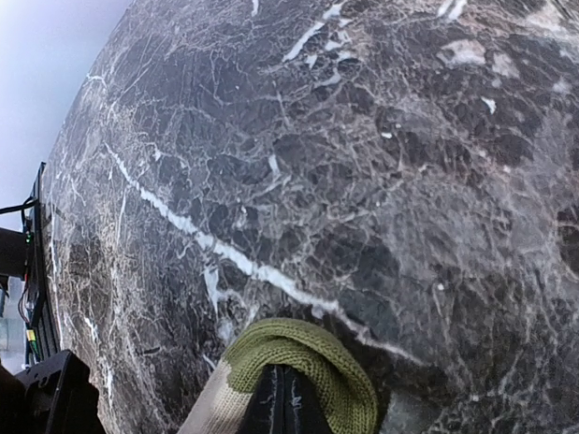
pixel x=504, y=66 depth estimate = 3in
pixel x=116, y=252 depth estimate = 7in
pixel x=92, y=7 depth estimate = 15in
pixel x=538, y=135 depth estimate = 3in
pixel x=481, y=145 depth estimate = 3in
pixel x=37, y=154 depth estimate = 18in
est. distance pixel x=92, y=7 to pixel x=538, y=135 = 23in
